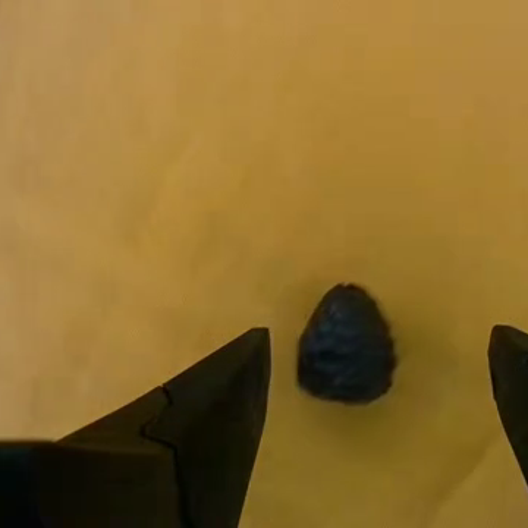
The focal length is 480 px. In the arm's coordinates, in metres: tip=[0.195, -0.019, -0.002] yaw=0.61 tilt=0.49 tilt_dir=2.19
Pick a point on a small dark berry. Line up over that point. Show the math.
Small dark berry: pixel (345, 345)
Spot straight below the gripper: (369, 351)
Offset right in the image ≈ -0.005 m
Offset up in the image ≈ 0.001 m
Image right, in the arm's axes = (cos(yaw), sin(yaw)) = (cos(0.61), sin(0.61)) = (0.820, 0.573)
Image up, in the arm's axes = (-sin(yaw), cos(yaw)) = (-0.573, 0.820)
Move = offset right × image right + offset up × image up = -0.005 × (0.820, 0.573) + 0.001 × (-0.573, 0.820) = (-0.005, -0.002) m
Goal = tip + move = (0.195, -0.019) + (-0.005, -0.002) = (0.190, -0.021) m
Length of the move = √((-0.005)² + (-0.002)²) = 0.005 m
Lined up before moving (within 0.02 m)? 0.005 < 0.02, so yes
